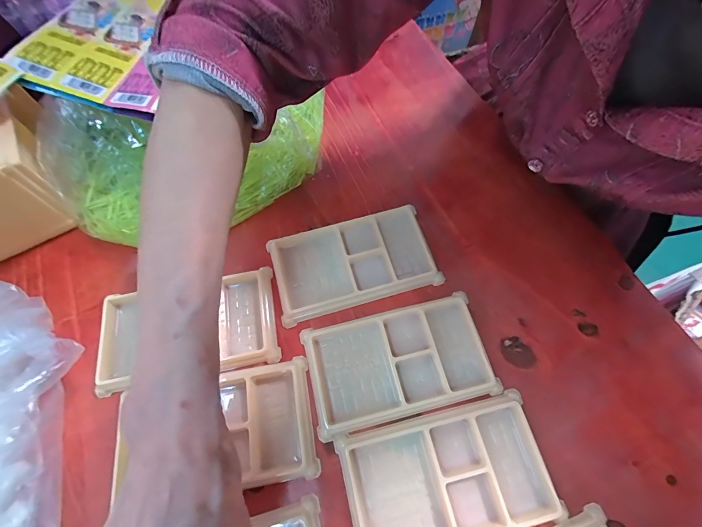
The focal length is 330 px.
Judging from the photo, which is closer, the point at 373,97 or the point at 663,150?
the point at 663,150

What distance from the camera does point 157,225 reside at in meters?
0.164

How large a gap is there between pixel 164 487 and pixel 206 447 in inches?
0.87

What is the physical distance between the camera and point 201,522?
0.493ft

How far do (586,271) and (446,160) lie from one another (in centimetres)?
16.1

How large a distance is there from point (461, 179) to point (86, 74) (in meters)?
0.336

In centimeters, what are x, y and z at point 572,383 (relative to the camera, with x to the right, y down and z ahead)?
(16.5, 9.0, 24.3)

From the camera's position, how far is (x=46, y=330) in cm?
22.7

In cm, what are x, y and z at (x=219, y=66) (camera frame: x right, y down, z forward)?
(-6.8, -10.2, 16.9)

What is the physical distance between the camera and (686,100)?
0.187 meters

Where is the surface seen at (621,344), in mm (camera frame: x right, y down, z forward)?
(210, 63, 252)

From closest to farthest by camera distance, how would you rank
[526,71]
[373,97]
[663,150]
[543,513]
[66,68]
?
[663,150] < [543,513] < [526,71] < [66,68] < [373,97]

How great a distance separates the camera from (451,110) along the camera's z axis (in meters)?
0.354

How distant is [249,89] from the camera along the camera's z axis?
180 mm

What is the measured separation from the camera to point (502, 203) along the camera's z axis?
30.4cm

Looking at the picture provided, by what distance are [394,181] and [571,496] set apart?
276mm

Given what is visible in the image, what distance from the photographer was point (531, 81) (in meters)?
0.231

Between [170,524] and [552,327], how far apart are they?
275 millimetres

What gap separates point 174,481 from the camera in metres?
0.150

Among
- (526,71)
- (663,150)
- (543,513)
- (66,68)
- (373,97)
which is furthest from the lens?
(373,97)

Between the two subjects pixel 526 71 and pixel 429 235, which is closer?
pixel 526 71

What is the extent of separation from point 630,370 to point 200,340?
30.1 centimetres

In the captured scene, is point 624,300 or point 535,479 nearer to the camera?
point 535,479
